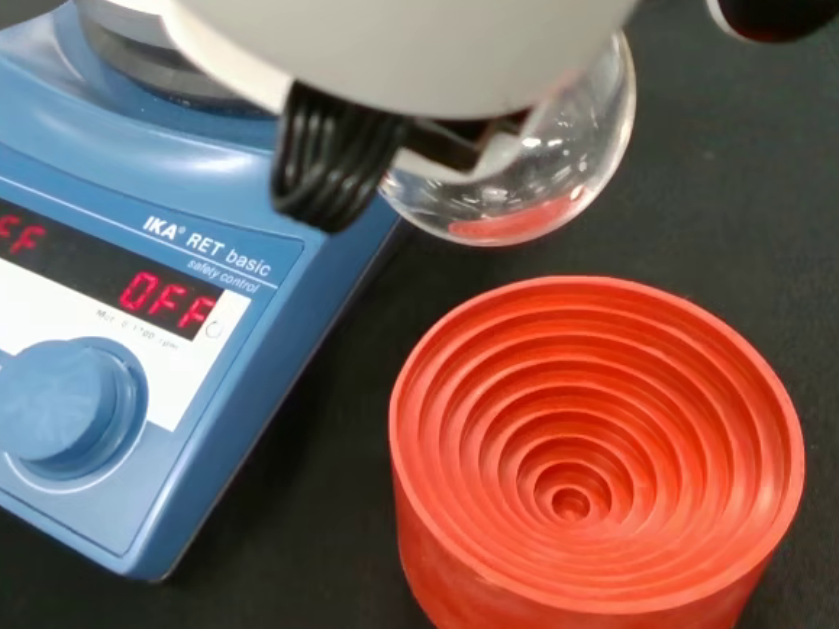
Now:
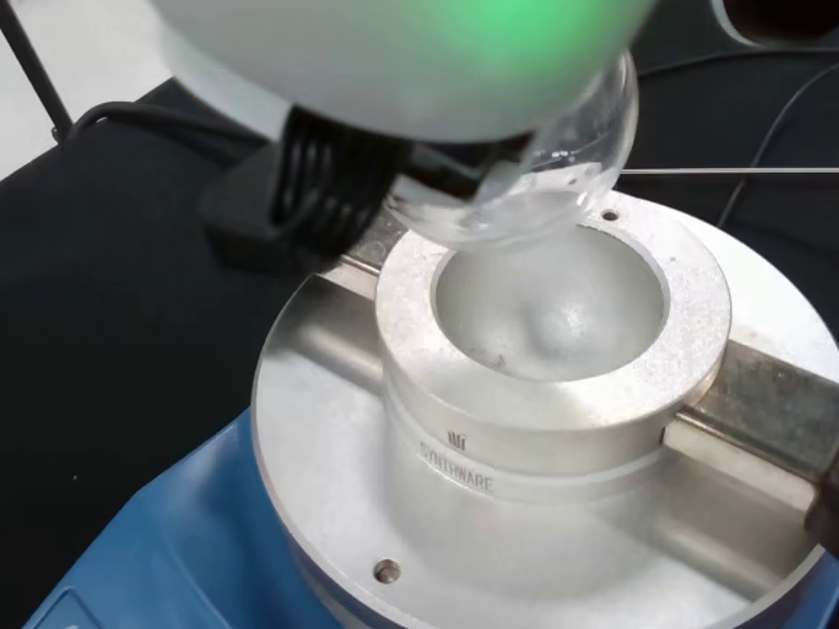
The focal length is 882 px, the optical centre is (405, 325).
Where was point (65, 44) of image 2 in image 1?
out of view
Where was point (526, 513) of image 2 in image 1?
out of view
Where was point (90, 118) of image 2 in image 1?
out of view
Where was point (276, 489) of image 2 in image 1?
out of view
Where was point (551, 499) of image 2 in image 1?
out of view
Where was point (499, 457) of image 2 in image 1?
out of view
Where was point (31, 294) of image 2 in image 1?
out of view
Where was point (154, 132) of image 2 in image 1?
out of view
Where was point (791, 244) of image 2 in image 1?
out of view
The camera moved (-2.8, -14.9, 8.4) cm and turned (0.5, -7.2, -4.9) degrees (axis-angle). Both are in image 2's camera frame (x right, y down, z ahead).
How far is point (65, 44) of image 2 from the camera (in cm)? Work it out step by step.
Same point in image 1: out of view, so can't triangulate
Estimated depth ~ 199.7 cm
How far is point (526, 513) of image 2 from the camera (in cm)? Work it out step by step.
Same point in image 1: out of view, so can't triangulate
Estimated depth ~ 18.9 cm
